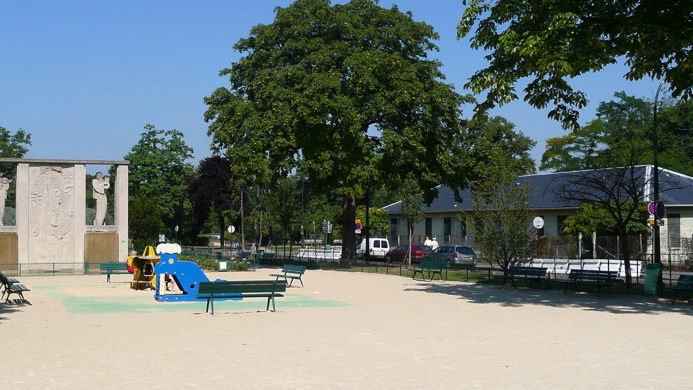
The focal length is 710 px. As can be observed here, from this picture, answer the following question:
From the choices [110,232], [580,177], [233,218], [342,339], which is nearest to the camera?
[342,339]

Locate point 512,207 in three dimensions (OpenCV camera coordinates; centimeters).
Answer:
(671, 50, 2925)

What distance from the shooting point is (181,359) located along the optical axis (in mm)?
10734

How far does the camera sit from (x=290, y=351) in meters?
11.5

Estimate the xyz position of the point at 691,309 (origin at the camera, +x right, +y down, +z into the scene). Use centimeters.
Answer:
(883, 294, 1876)

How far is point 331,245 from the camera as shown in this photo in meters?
66.5

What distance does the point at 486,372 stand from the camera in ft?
32.8

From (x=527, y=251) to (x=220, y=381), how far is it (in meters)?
22.7

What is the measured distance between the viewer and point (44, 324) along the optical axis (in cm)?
1467

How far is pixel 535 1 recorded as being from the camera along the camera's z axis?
65.6 ft

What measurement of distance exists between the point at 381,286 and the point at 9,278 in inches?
592

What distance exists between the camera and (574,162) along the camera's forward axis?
248 feet

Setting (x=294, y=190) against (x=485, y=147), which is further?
(x=294, y=190)

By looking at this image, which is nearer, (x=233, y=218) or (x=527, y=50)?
(x=527, y=50)

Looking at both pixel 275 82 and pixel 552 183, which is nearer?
pixel 275 82

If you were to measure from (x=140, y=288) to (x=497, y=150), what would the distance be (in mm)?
18947

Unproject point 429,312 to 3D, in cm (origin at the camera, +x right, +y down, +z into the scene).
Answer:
(208, 293, 1801)

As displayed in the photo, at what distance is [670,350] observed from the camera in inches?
475

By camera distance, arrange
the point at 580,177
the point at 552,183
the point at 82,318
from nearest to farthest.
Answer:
the point at 82,318 → the point at 580,177 → the point at 552,183

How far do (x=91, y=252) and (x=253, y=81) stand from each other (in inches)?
480

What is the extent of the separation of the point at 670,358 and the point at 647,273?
12572mm

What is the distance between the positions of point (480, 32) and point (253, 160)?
53.2ft

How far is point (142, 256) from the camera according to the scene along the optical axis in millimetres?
25374
